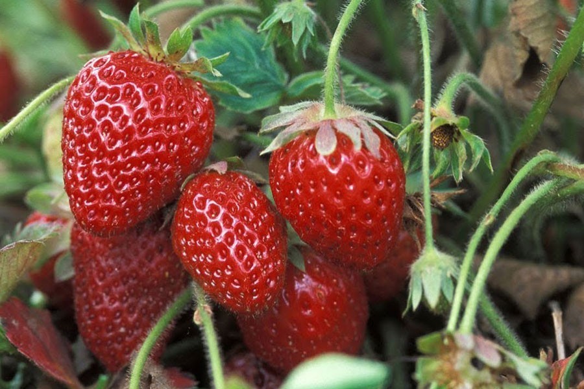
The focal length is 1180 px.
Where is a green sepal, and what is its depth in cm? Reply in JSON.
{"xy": [123, 32], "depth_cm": 26.3}
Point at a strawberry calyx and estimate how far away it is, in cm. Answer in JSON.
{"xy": [326, 127], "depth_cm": 24.5}
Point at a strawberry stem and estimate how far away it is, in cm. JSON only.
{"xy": [485, 226], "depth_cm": 23.7}
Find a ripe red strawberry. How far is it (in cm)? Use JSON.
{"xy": [131, 139], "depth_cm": 25.3}
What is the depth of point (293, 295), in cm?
26.6
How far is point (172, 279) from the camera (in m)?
0.275
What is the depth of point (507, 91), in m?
0.310
